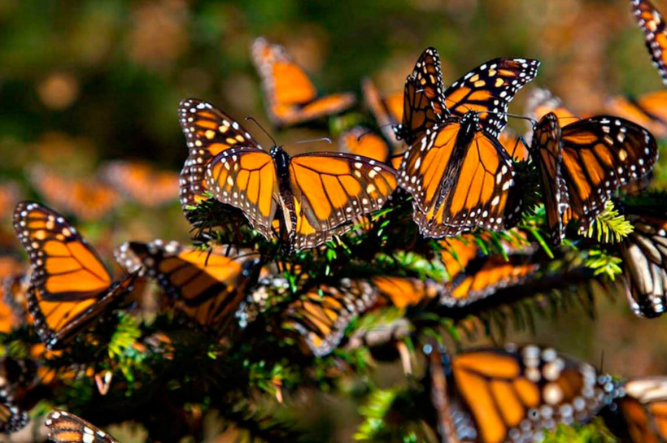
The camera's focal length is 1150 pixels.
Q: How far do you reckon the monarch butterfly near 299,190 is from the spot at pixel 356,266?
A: 6.1 centimetres
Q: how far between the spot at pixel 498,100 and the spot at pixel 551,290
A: 10.0 centimetres
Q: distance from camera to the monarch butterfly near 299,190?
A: 56.9 centimetres
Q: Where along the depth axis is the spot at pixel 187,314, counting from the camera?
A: 53.8 centimetres
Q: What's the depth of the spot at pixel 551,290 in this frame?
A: 57.8 centimetres
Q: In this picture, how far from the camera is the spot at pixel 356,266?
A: 52.8 centimetres
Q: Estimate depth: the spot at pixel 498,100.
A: 56.1 centimetres
